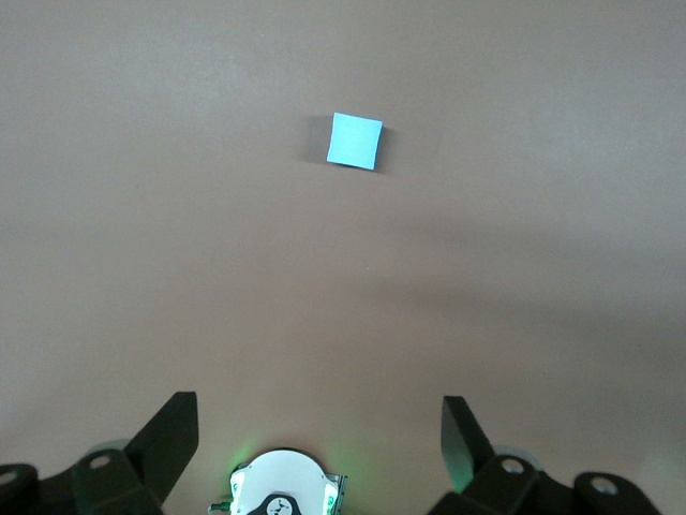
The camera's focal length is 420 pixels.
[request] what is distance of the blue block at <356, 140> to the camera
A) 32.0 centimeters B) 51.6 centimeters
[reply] B
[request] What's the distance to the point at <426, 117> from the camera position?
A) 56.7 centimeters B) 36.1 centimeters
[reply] A
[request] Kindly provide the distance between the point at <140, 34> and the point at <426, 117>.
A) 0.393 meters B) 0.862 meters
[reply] A
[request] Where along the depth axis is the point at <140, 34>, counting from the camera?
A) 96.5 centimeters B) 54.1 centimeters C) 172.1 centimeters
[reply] B
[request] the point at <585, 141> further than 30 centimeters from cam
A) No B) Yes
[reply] B
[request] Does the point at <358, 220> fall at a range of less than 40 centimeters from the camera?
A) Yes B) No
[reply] B
